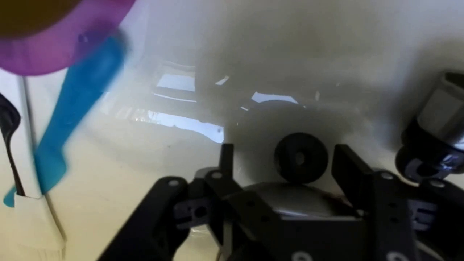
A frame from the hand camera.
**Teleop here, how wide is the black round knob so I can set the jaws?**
3.3 centimetres

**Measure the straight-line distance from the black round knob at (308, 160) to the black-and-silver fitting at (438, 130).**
approx 6.7 centimetres

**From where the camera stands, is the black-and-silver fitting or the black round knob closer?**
The closer one is the black-and-silver fitting.

